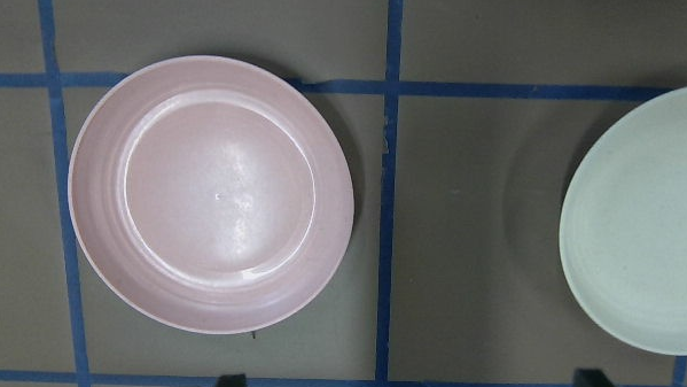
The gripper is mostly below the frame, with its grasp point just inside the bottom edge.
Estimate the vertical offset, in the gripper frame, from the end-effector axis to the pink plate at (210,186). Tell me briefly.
Move 3.5 cm up.
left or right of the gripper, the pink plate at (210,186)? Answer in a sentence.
Compared with the jaws, the pink plate is off to the left.
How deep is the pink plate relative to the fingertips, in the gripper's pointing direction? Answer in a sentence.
Ignoring sideways offset, the pink plate is ahead of the fingertips along the gripper's axis by 24.5 cm.
